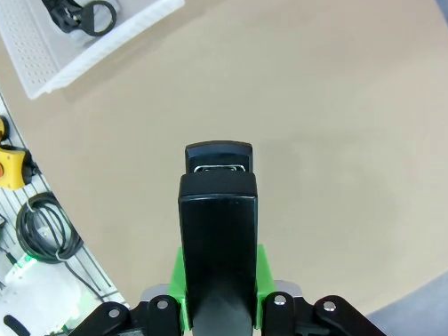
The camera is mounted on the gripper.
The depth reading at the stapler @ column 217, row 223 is 104 millimeters.
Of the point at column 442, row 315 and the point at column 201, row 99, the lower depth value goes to the point at column 201, row 99.
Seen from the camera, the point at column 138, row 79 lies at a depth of 380 millimeters.
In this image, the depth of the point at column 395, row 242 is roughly 397 millimeters.
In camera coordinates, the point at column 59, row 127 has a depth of 406 millimeters.
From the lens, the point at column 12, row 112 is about 408 millimeters away.
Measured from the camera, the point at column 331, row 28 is 343 millimeters away.
